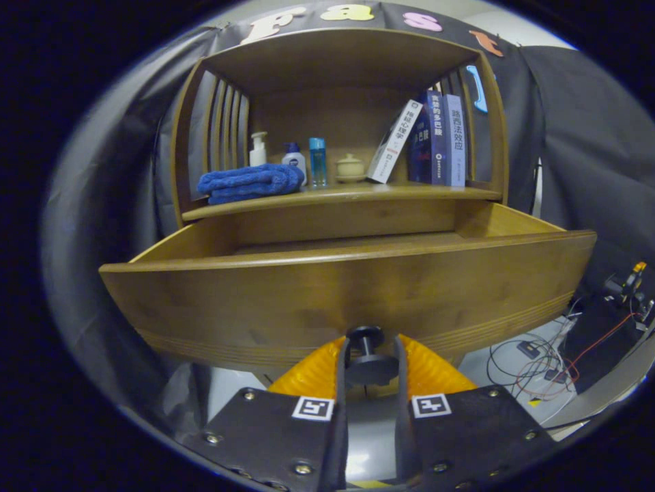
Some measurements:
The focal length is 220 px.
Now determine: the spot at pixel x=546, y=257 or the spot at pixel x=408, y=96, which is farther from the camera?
spot at pixel x=408, y=96

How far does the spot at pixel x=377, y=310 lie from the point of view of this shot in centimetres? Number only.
14

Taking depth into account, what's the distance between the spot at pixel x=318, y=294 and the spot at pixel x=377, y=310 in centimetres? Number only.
4

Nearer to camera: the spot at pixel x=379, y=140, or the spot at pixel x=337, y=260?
spot at pixel x=337, y=260

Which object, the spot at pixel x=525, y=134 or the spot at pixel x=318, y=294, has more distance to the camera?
spot at pixel x=525, y=134

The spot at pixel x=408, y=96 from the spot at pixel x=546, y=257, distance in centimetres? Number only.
68

